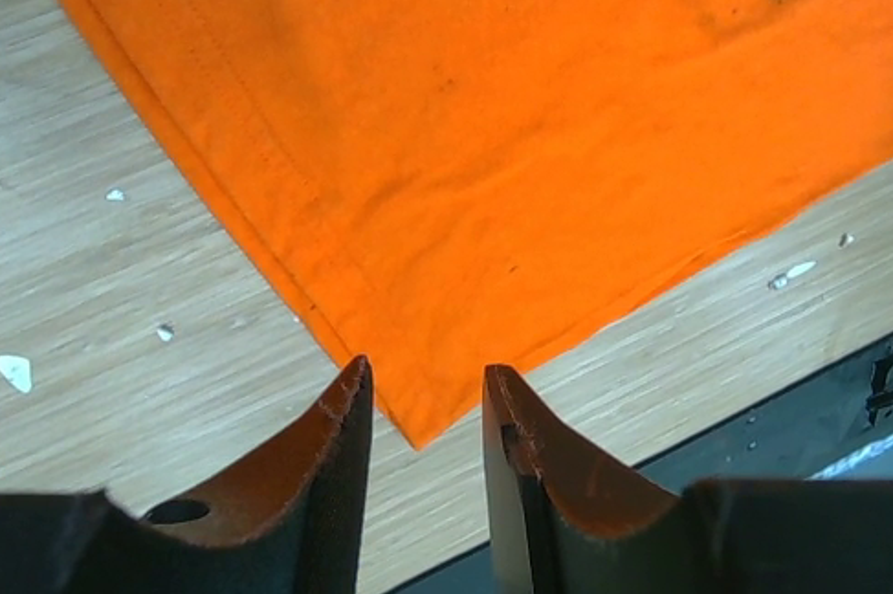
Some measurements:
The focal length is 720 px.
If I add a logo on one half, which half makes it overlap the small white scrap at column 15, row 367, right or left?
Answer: left
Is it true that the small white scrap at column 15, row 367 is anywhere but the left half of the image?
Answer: no
